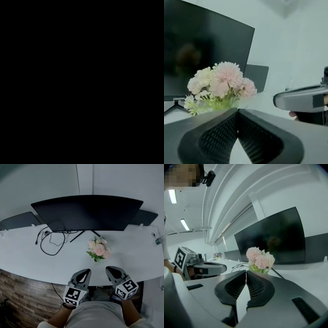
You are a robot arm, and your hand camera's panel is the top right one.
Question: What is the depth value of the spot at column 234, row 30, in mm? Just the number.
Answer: 403

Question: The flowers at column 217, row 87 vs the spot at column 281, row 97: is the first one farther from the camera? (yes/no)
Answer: Yes.

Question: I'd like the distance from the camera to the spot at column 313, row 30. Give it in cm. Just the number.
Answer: 84.1

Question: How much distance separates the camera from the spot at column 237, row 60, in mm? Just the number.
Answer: 478

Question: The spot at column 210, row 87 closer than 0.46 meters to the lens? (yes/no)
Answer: Yes.

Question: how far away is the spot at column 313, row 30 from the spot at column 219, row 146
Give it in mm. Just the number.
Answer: 1159

